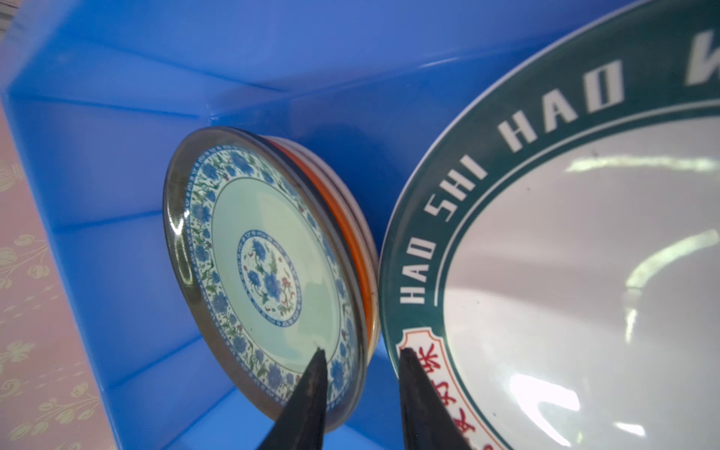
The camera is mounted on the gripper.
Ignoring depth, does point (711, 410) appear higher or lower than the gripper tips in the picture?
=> lower
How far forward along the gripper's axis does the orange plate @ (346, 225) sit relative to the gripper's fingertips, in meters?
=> 0.035
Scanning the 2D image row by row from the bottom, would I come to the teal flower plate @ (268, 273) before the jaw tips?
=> nope
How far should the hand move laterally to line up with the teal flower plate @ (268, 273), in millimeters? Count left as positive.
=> 50
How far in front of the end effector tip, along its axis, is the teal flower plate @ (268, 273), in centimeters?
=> 5.3
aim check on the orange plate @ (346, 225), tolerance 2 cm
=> nope
